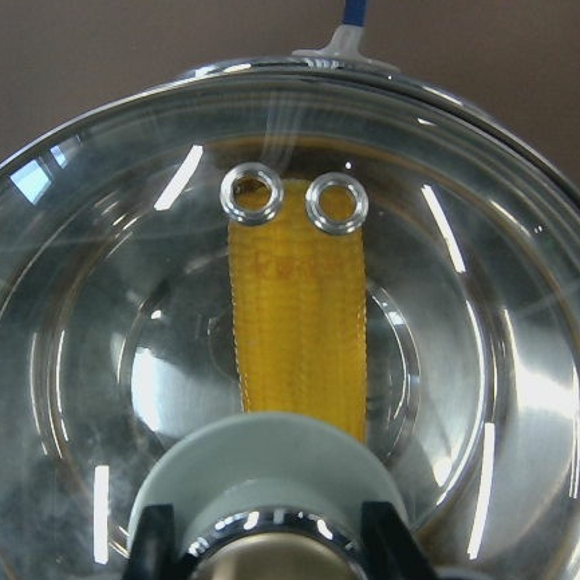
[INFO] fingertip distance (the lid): 136mm
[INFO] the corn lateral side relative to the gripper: right
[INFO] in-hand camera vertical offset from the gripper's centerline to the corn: 65mm up
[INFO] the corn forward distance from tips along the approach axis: 64mm
